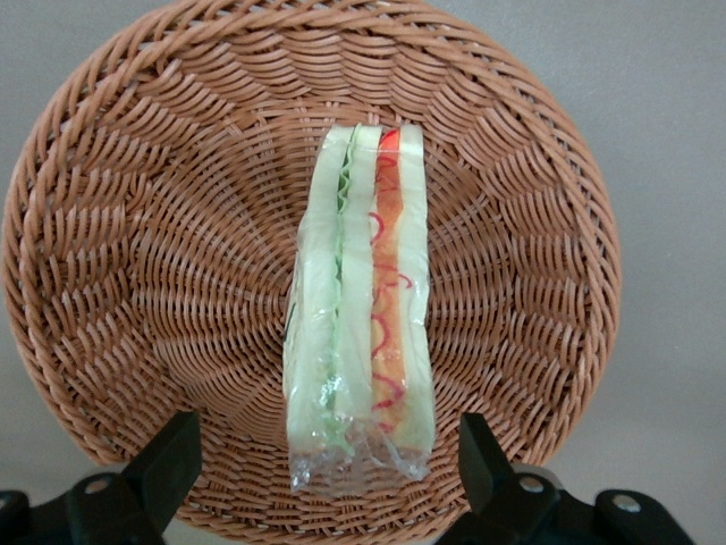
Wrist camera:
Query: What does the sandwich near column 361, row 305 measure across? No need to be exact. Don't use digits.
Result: Two inches
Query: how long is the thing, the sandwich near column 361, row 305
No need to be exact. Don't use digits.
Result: Six inches
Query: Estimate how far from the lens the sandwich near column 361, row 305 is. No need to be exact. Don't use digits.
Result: Six inches
